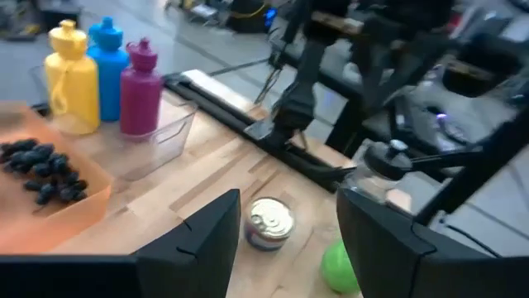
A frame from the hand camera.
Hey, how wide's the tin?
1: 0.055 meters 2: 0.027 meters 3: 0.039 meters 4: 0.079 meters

4

